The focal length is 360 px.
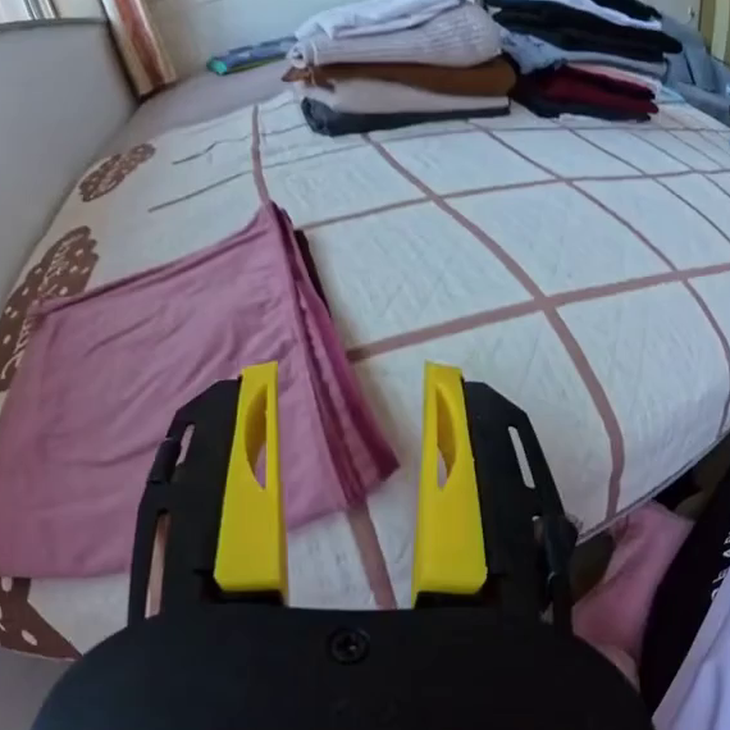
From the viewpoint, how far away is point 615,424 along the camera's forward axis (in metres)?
0.24

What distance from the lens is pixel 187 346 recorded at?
0.946 ft

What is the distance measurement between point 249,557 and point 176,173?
2.436 ft

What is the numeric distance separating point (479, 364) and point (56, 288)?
1.902 ft

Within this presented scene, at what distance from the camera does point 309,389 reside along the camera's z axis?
0.24 metres

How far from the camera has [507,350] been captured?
0.28 metres

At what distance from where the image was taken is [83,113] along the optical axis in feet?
2.64

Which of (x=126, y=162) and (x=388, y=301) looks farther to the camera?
(x=126, y=162)

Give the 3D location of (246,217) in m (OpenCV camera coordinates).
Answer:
(-0.155, -0.199, 0.442)

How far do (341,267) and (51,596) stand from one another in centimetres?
40.9

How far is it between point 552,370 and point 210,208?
1.593 ft

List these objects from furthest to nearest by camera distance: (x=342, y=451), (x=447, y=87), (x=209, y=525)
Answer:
(x=447, y=87), (x=342, y=451), (x=209, y=525)

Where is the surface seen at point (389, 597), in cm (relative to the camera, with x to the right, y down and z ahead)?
(1.7, 13.7, 18.7)

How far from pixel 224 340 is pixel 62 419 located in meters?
0.18

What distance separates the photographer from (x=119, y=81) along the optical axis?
1062 millimetres

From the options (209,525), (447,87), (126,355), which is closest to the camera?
(209,525)

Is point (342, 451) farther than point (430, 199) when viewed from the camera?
No

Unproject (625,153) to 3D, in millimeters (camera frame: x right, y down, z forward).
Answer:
(493, -391, 505)

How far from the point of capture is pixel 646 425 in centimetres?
23.9

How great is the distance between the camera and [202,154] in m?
0.62

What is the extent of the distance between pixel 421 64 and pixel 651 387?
1.921 ft

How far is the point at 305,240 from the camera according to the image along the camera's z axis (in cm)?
38.4

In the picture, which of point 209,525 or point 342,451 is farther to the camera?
point 342,451
